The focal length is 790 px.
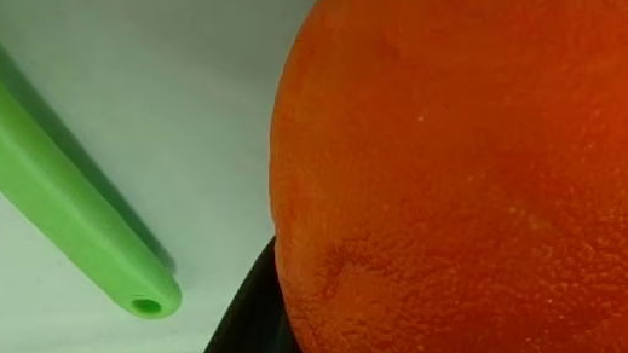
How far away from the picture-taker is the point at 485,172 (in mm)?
76

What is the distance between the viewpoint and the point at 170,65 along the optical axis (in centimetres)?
14.8

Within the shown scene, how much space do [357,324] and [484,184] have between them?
2.0 cm

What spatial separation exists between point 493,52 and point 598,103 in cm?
1.2

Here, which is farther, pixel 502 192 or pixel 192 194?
pixel 192 194

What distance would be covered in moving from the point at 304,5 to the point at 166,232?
0.206 feet

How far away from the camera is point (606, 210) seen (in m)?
0.073

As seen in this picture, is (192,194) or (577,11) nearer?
(577,11)

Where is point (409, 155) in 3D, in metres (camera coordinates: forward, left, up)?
(0.079, -0.010, 0.002)

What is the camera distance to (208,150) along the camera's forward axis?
0.519 ft

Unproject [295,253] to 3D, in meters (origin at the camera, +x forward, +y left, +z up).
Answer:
(0.087, 0.002, -0.008)

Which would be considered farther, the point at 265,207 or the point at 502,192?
the point at 265,207

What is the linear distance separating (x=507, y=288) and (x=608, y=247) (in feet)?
0.035

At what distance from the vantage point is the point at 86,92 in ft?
0.506

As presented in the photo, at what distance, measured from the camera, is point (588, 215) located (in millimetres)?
73

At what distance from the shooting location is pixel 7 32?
0.489 ft

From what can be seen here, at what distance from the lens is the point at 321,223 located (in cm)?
8.3

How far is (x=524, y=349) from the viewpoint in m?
0.075

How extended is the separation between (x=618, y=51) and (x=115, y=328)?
15.3 centimetres

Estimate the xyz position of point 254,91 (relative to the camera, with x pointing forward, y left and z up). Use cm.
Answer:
(14.8, 1.0, 1.5)

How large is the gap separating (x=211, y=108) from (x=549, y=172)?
88mm
